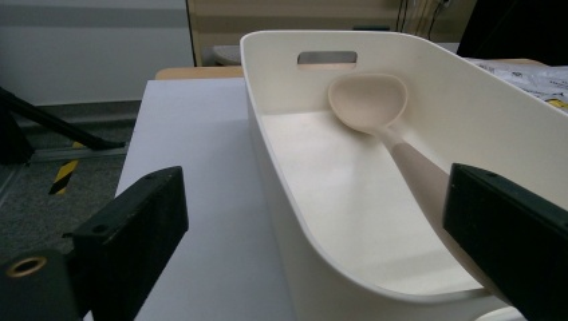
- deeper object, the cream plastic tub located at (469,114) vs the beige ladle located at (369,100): The beige ladle
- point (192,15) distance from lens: 1.254 m
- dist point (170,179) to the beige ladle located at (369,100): 0.287 m
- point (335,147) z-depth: 0.297 m
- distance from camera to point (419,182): 0.141 m
